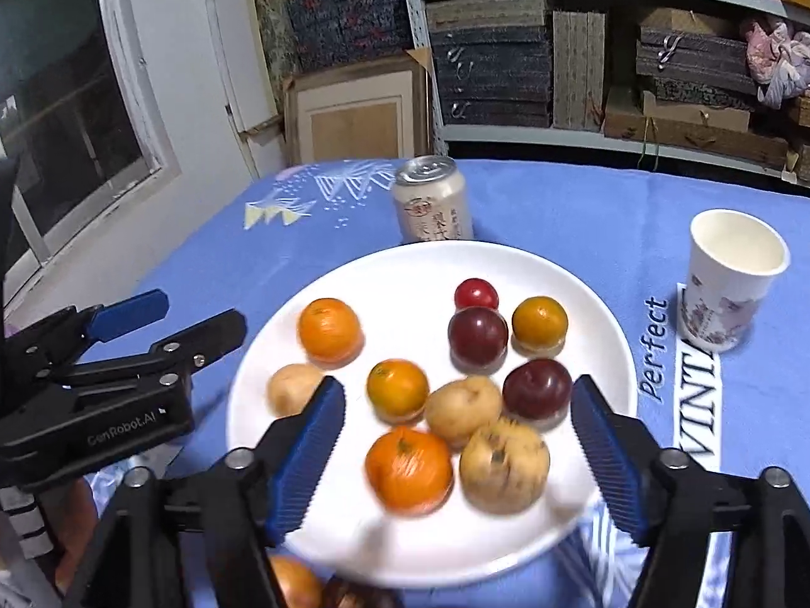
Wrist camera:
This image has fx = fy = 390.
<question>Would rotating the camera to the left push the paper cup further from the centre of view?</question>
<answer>yes</answer>
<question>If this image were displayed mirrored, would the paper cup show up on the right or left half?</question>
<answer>left</answer>
